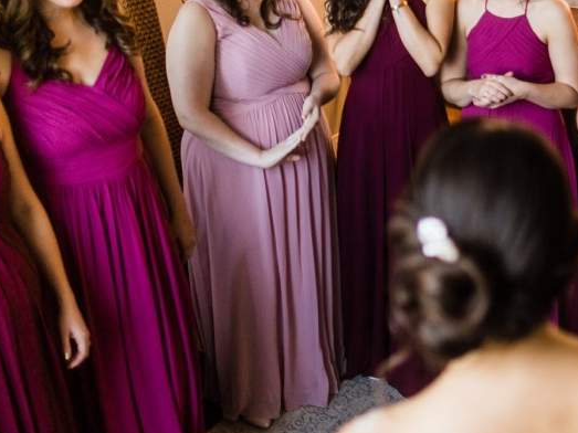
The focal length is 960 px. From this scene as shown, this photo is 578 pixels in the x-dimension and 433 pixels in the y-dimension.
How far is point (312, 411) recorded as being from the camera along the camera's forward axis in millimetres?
3109

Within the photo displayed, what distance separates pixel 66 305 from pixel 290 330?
3.22 ft

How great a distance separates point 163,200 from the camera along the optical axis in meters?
2.54

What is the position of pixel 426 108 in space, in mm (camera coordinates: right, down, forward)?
(423, -332, 2944)

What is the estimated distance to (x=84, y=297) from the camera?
2336 mm

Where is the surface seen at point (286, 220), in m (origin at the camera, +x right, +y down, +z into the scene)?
(0.00, 0.01, 2.90)

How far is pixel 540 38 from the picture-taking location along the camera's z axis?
2.76m

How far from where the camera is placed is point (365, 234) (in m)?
3.11

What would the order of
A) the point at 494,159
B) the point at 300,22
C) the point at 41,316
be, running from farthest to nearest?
the point at 300,22 → the point at 41,316 → the point at 494,159

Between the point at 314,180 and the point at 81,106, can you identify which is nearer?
the point at 81,106

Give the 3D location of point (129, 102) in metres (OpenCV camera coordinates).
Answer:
(-0.37, -0.27, 2.28)

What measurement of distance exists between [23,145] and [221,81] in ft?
2.22

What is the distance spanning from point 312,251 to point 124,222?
791mm

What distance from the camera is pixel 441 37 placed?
2.90 metres

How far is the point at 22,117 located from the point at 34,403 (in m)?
0.62

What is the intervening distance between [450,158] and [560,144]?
1.99m

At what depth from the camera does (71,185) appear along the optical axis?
2265 mm

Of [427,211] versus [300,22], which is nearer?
[427,211]

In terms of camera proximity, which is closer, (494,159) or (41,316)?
(494,159)

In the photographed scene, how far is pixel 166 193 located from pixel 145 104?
296 millimetres

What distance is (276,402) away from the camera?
3.07 m

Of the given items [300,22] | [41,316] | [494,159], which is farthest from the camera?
[300,22]

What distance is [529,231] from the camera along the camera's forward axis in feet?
2.94
